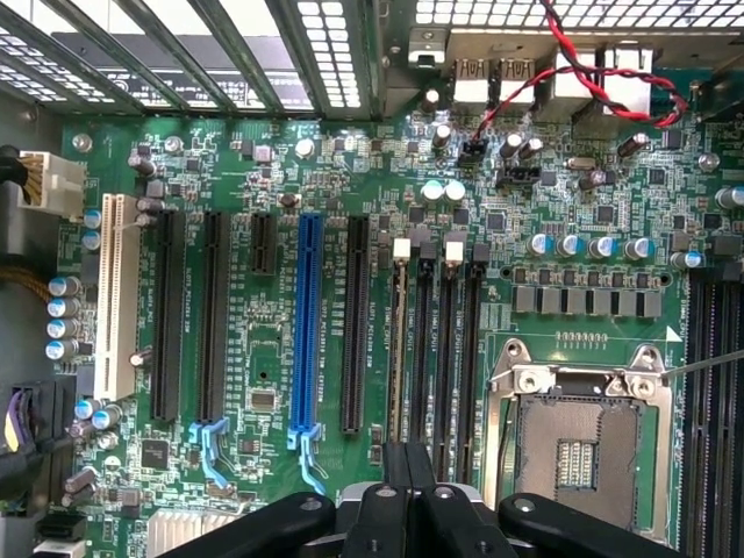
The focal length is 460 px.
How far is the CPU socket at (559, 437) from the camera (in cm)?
19.4
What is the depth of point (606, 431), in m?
0.192
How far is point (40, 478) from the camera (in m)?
0.185
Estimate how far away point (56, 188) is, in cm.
18.5
